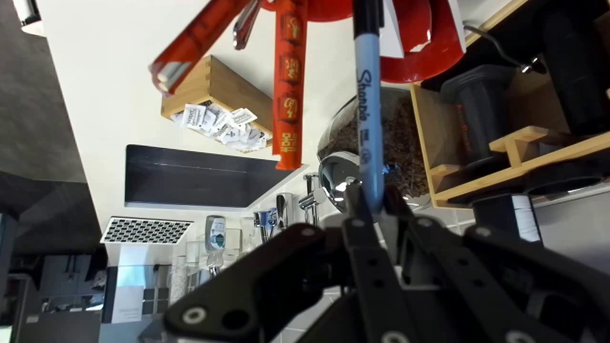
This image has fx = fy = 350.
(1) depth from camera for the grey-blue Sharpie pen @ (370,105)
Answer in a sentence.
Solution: Its depth is about 15.5 centimetres.
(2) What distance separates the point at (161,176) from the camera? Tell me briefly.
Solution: 119.4 centimetres.
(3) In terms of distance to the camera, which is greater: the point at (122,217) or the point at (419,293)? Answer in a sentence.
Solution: The more distant is the point at (122,217).
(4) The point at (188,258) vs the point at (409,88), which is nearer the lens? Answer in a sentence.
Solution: I'd say the point at (409,88).
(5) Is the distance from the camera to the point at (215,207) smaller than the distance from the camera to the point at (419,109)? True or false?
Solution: false
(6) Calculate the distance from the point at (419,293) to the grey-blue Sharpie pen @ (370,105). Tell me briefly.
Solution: Around 8.8 centimetres.
